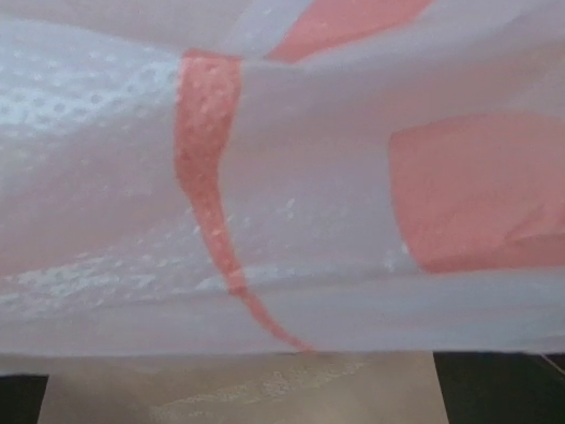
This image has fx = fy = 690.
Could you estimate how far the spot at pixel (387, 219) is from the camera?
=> roughly 6.0 in
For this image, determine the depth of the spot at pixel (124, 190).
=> roughly 5.6 in
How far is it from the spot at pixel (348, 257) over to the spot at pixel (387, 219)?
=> roughly 0.5 in
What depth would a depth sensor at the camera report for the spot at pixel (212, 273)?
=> roughly 5.6 in
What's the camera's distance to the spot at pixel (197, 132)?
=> roughly 5.8 in
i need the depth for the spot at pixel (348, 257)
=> roughly 5.8 in
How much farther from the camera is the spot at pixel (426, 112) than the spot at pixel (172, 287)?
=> roughly 0.9 in
